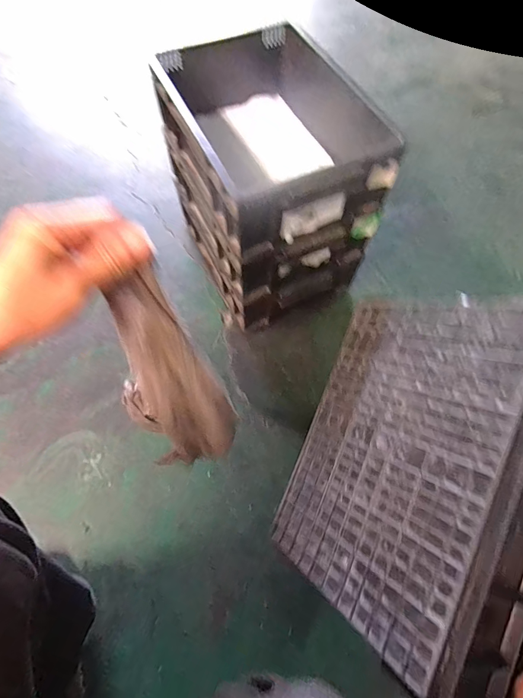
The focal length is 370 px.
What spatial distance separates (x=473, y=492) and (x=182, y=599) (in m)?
0.449

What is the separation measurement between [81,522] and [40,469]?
0.372ft

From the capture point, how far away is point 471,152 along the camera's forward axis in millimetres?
981

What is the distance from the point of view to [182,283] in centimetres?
78.6

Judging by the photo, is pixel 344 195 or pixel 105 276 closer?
pixel 105 276

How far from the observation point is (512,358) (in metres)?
0.308

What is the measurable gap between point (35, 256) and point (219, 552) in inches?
20.00

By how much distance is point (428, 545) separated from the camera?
0.995 ft

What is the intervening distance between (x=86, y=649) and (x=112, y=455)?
0.848 feet

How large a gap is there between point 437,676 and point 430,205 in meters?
0.872

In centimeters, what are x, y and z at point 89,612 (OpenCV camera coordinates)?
(-22.8, 35.0, 49.8)

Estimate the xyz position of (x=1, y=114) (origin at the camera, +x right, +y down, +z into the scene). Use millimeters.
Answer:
(-722, -651, 1041)

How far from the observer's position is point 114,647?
514 mm

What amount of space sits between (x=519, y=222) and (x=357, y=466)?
798mm

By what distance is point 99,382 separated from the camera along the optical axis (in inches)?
26.62

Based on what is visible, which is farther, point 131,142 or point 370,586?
point 131,142

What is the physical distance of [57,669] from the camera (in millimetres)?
460

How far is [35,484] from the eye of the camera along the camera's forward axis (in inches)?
23.66

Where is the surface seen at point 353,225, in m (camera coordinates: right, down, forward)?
(0.141, -0.190, 0.575)

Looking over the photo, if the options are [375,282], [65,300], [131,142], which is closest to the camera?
[65,300]

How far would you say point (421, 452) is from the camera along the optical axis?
340 millimetres

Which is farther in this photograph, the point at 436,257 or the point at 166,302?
the point at 436,257

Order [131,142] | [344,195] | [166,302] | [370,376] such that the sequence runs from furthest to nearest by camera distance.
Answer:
[131,142] > [344,195] > [370,376] > [166,302]
